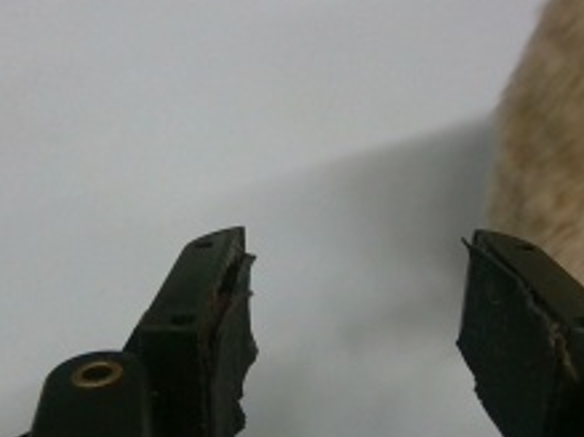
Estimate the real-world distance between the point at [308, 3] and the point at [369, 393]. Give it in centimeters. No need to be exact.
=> Somewhere around 20cm.
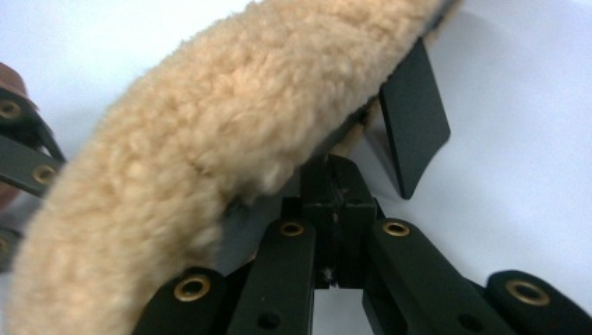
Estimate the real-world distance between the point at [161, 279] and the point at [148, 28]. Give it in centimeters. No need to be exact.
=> Somewhere around 26cm.
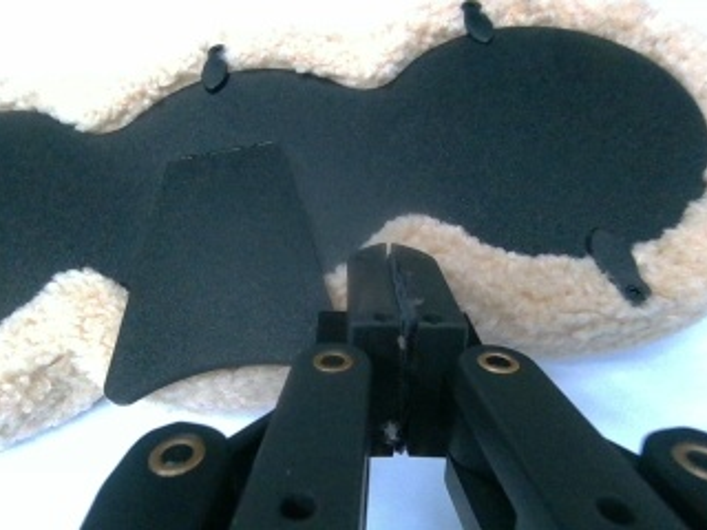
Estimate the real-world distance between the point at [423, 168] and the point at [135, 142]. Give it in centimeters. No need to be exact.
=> Somewhere around 10cm.
